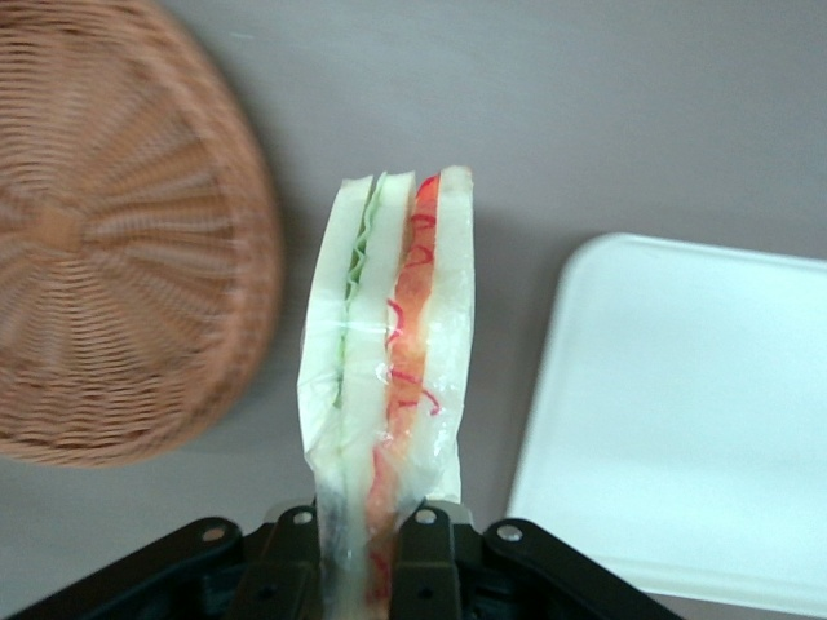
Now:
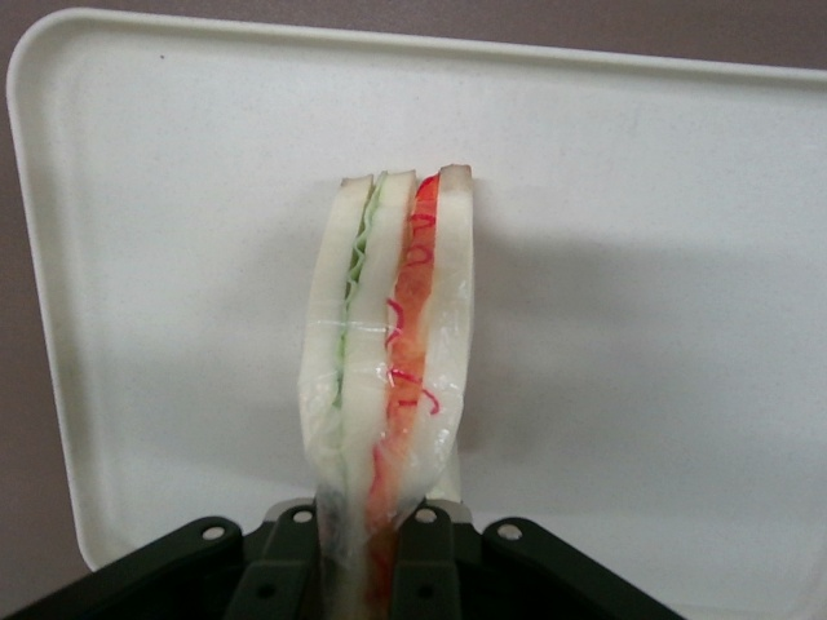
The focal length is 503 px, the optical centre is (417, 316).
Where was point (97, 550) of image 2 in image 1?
hidden
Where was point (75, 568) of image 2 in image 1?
hidden
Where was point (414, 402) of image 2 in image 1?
moved
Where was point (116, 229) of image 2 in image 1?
[593, 347]
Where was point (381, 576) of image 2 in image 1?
moved
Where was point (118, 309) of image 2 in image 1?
[575, 394]
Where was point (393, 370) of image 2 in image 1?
moved
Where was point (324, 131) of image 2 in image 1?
[745, 302]
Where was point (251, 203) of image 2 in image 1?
[685, 339]
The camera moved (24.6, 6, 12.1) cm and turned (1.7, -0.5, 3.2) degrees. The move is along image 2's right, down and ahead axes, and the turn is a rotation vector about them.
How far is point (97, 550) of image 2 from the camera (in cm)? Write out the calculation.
Same point in image 1: hidden, so can't triangulate
Estimated depth: about 25.2 cm
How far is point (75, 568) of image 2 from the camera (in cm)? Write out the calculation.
Same point in image 1: hidden, so can't triangulate
Estimated depth: about 26.7 cm
